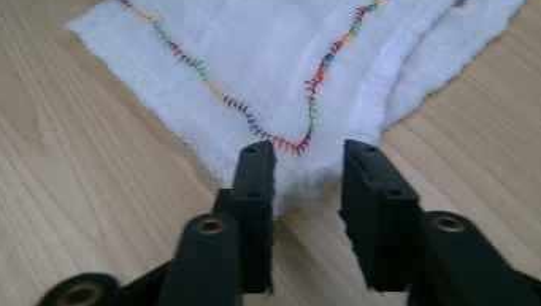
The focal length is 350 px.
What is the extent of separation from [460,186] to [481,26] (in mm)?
101

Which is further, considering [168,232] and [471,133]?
[471,133]

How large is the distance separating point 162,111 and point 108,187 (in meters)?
0.036

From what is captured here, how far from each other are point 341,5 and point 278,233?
4.70 inches

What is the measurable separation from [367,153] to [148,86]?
10.0cm

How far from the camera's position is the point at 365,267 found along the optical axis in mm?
78

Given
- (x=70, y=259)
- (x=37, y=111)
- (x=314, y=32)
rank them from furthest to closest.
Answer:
(x=314, y=32), (x=37, y=111), (x=70, y=259)

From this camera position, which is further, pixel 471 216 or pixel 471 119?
pixel 471 119

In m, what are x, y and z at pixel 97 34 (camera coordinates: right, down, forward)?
(-0.081, -0.056, 0.162)

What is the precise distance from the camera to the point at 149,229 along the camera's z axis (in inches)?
5.02

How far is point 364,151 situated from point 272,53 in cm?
8.5

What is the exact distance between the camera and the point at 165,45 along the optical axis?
16.1 cm

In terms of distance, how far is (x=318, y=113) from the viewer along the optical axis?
0.458 feet

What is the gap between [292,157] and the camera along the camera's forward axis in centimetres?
12.7

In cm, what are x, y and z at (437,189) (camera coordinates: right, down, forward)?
(7.0, 1.5, 14.4)

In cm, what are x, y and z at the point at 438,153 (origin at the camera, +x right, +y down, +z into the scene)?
(7.5, 0.0, 15.2)

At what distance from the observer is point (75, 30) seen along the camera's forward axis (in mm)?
162

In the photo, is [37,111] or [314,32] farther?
[314,32]

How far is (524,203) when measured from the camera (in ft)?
0.474

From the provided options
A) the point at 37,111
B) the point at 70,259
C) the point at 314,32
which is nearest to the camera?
the point at 70,259

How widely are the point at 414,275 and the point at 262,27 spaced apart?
0.131 meters

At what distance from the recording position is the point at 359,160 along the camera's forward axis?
0.087 m

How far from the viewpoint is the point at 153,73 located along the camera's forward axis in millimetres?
151
